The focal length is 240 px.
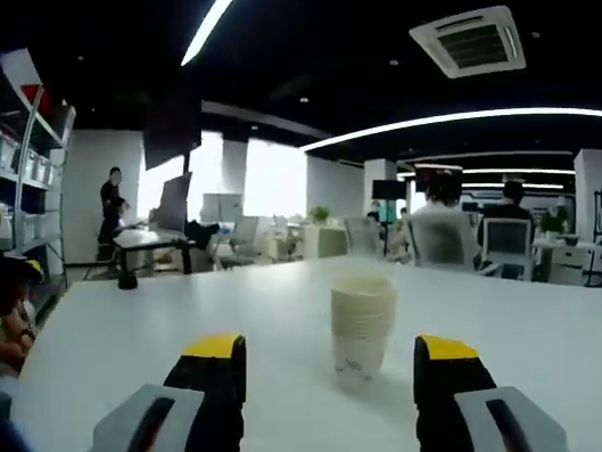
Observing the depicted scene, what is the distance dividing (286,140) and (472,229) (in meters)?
5.127

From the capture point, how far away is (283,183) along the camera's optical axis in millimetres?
5713

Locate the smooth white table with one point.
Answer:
(120, 340)

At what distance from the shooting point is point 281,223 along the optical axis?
15.379 feet

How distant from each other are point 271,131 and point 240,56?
2717 millimetres

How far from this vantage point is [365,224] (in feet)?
6.861

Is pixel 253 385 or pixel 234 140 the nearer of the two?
pixel 253 385

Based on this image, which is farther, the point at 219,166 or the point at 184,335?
the point at 219,166

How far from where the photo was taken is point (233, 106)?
3.924m

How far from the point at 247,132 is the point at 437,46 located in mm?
4453

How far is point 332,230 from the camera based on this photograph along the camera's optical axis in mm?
3979

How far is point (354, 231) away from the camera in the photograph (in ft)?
7.146

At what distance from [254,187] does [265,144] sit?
1094 millimetres

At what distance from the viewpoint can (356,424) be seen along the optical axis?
17.7cm

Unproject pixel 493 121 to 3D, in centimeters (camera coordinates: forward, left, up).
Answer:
(287.8, -325.3, 186.5)

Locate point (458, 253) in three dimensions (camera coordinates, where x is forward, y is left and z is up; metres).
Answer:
(1.078, -0.828, -0.144)

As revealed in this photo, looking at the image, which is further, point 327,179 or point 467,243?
point 327,179

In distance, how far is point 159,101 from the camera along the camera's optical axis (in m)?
0.892
